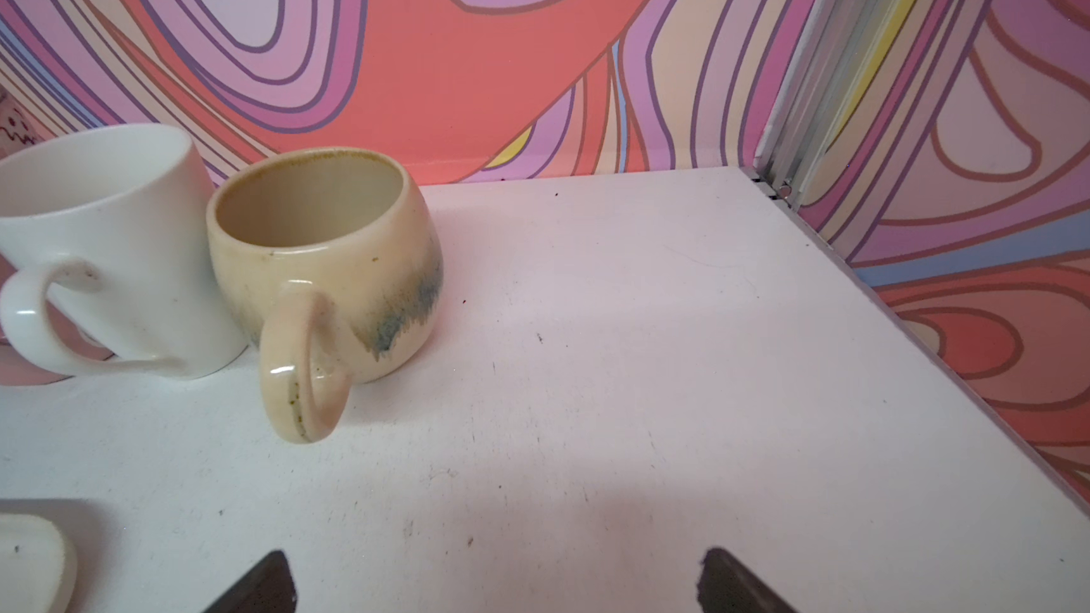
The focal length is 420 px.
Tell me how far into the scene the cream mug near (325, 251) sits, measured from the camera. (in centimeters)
15.7 cm.

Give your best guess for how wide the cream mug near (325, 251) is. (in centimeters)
8.8 cm.

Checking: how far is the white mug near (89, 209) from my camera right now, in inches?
6.0 in.

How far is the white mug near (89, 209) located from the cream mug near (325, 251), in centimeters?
8.4 cm.

